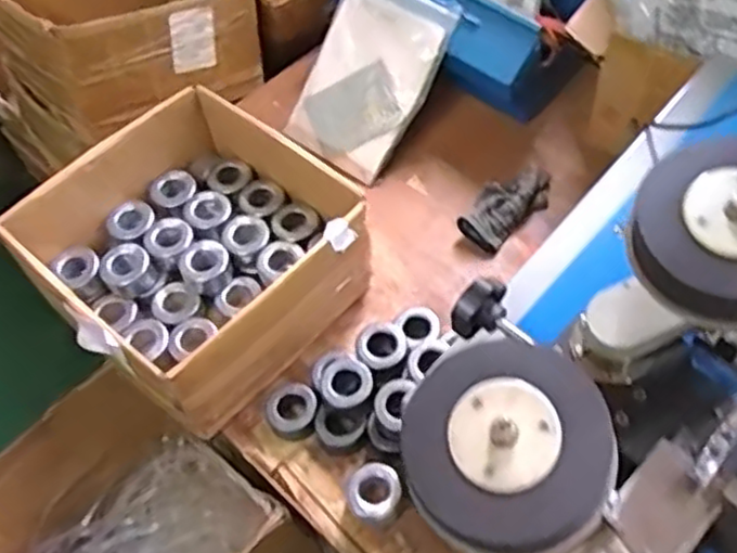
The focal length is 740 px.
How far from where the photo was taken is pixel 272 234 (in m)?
0.977

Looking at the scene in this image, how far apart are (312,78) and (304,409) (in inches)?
20.70

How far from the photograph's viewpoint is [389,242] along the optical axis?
105.4cm

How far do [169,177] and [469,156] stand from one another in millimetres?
453

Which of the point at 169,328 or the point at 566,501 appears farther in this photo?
the point at 169,328

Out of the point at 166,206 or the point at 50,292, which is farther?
the point at 166,206

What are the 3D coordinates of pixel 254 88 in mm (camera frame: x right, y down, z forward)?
(-188, -311, 1241)

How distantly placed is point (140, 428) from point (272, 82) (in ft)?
1.926

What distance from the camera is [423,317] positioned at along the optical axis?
0.937 meters

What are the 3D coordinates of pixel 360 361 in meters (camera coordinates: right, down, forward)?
(-0.009, 0.100, 0.876)

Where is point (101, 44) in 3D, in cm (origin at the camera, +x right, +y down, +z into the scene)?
(-36.2, -31.4, 103.1)

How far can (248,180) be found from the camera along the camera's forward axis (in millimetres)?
1028

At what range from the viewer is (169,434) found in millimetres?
1151

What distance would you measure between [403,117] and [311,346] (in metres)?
0.364

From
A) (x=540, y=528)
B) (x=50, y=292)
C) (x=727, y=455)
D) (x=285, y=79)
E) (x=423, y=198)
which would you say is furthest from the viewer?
(x=285, y=79)

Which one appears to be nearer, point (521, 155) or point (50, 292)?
point (50, 292)

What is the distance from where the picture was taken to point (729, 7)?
0.905m

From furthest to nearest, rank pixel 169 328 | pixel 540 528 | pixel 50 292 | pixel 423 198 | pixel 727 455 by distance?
pixel 423 198 → pixel 169 328 → pixel 50 292 → pixel 727 455 → pixel 540 528

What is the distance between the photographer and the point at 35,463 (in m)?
0.950

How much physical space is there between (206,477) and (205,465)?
20 mm

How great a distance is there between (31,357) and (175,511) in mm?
897

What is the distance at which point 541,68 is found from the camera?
104.9 centimetres

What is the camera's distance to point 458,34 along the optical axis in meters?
1.035
